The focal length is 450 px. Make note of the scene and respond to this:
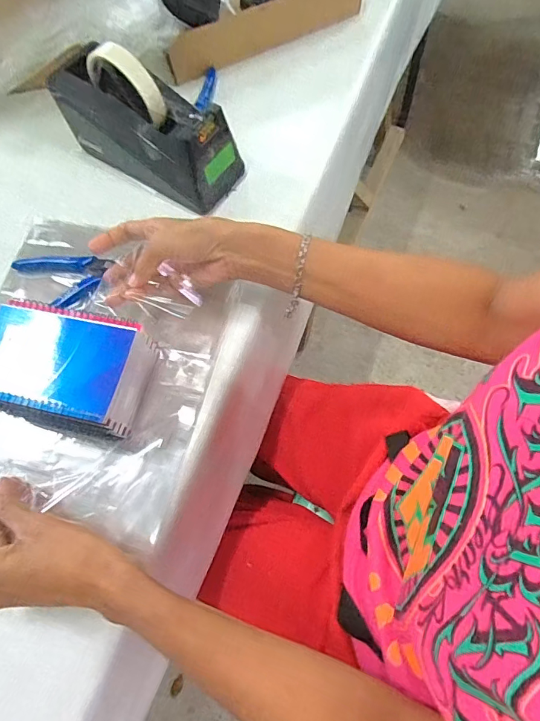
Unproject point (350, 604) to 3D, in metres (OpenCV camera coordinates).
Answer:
(0.075, 0.227, 0.420)

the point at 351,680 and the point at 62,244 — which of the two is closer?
the point at 351,680

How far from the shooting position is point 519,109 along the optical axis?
4.836ft

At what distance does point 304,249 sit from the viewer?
1.221 ft

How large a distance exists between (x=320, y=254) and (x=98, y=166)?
322 millimetres

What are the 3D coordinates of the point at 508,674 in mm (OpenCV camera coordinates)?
(99, 131, 188)

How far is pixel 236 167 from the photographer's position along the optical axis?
49.1 cm

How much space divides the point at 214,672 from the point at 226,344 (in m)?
0.26

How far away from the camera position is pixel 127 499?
384 millimetres

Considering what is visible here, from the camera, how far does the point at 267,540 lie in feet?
1.80

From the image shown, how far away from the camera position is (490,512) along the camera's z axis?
0.791 feet

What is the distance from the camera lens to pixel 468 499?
0.26 metres

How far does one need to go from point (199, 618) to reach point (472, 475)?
20.2cm

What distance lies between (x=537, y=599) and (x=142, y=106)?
49.7 cm

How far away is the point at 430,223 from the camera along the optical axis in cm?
139.1

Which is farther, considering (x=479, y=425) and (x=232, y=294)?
(x=232, y=294)

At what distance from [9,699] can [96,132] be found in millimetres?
517

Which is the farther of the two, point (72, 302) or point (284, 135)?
point (284, 135)

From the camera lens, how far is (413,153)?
4.853 ft

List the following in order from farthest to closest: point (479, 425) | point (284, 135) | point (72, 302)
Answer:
1. point (284, 135)
2. point (72, 302)
3. point (479, 425)

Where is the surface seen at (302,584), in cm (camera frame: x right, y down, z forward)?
(3.7, 25.2, 50.7)

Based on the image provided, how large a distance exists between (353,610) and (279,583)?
117 mm

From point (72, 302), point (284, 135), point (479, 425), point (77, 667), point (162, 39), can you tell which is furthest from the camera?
point (284, 135)
